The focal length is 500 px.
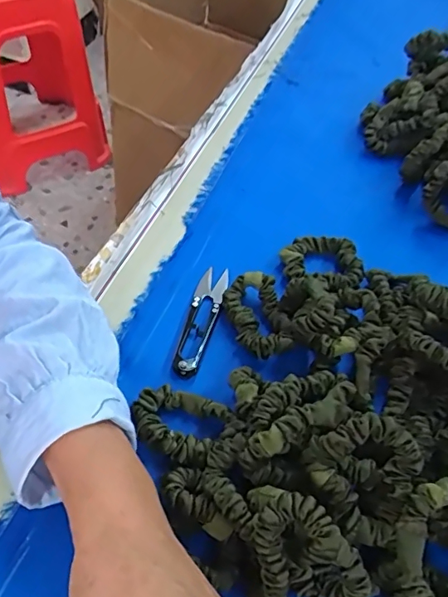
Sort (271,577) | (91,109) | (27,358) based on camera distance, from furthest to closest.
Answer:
(91,109)
(27,358)
(271,577)

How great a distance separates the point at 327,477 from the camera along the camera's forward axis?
266mm

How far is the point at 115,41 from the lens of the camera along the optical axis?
3.178 ft

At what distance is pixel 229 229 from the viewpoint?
450 mm

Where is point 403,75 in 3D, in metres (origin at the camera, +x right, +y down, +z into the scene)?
(0.198, -0.248, 0.624)

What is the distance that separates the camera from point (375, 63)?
2.136ft

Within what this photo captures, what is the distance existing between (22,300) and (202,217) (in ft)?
0.679

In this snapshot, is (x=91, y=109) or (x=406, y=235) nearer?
(x=406, y=235)

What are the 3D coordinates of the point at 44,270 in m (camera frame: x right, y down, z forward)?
(-0.114, -0.017, 0.311)

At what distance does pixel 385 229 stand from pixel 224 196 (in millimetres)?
152

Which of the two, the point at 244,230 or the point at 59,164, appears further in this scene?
the point at 59,164

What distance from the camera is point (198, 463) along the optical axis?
0.968 ft

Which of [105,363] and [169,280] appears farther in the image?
[169,280]

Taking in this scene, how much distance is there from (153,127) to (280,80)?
0.486m

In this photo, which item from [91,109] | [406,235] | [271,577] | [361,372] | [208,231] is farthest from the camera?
[91,109]

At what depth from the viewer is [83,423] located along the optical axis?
0.237 metres

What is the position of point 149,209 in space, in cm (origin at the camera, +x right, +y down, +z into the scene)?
(-6.5, -7.5, 43.6)

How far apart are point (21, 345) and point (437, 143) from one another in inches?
15.32

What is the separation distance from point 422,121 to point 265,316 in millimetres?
274

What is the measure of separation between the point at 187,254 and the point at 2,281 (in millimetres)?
162

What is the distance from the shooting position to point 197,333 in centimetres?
37.0

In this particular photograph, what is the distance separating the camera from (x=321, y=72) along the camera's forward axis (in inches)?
24.64

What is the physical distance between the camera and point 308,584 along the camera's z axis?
0.854 feet
